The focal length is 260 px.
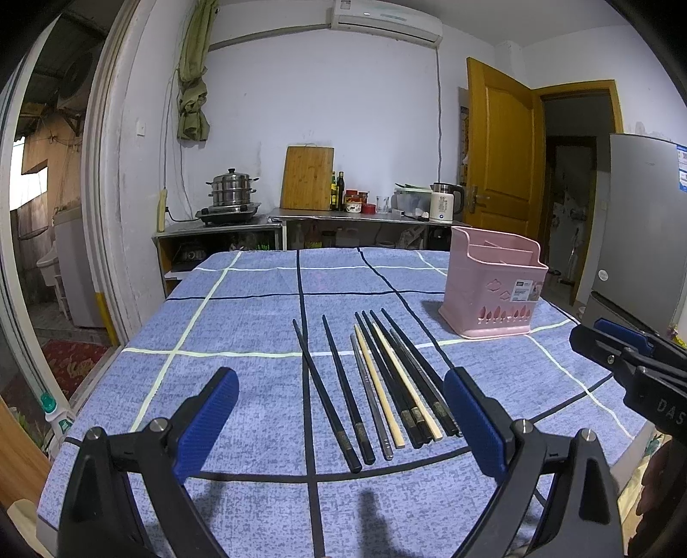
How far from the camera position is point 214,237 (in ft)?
4.562

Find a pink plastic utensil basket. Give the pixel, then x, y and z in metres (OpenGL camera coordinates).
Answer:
(493, 288), at (0.203, 0.009, -0.306)

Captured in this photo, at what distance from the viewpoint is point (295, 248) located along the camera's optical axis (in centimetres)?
162.2

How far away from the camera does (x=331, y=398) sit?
0.763ft

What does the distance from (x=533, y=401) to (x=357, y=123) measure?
72.32 inches

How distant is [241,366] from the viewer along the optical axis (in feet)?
0.867

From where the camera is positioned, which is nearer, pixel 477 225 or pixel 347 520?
pixel 347 520

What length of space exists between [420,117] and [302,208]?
1.106 meters

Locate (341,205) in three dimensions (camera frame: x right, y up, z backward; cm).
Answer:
(1.5, 58.5, -167.0)

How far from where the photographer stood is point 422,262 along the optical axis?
0.661 metres

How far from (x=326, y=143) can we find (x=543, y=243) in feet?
9.683

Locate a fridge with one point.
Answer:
(644, 223)

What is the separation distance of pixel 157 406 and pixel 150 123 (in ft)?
4.806

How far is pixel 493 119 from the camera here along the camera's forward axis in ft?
4.124

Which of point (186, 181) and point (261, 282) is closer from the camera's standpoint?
point (261, 282)

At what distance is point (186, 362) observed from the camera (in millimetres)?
257

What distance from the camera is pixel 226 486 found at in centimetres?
13.6

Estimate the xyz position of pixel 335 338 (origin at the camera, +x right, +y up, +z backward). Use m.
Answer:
(-0.006, -0.054, -0.325)

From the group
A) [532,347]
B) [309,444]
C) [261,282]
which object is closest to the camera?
[309,444]

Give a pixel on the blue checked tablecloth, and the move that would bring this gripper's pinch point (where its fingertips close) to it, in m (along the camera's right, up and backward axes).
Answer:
(240, 301), offset (-0.160, 0.025, -0.276)
